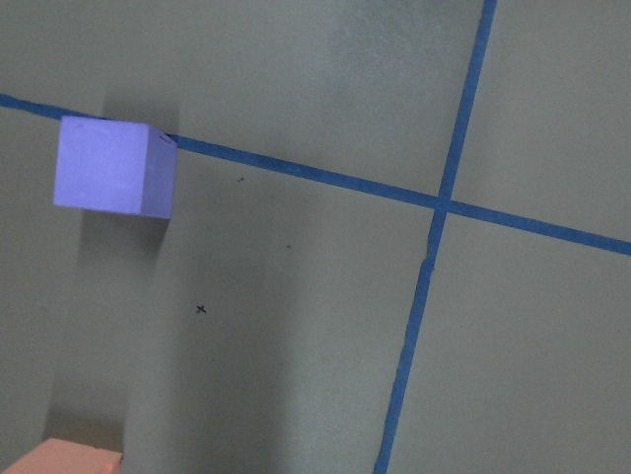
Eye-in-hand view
Q1. Wider than 100 mm? I mean the purple block.
A1. No.

Q2. I want to know how far the purple block is from the camera. Use mm.
A2. Roughly 302 mm.

